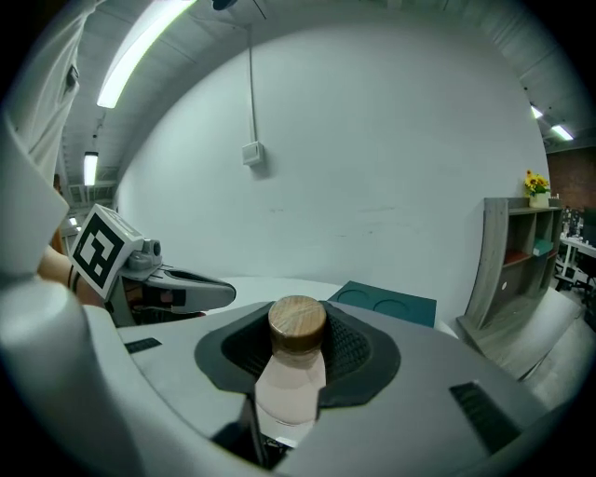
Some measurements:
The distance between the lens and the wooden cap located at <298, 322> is 0.076 m.
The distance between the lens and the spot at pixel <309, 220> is 0.566 m.
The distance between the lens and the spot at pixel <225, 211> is 0.678 m.
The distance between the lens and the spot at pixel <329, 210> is 0.537 m.
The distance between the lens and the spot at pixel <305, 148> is 0.512 m.
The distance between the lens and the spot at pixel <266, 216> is 0.616 m.
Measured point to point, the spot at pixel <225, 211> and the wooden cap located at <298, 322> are 0.733 m apart.
